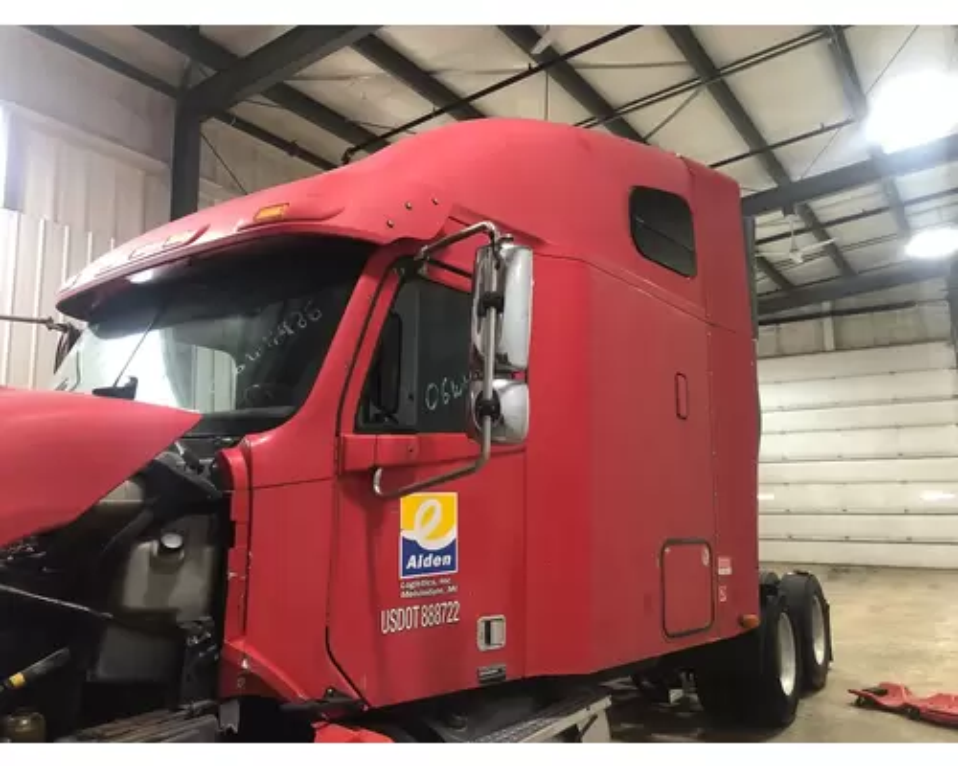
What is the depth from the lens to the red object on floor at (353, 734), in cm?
216.8
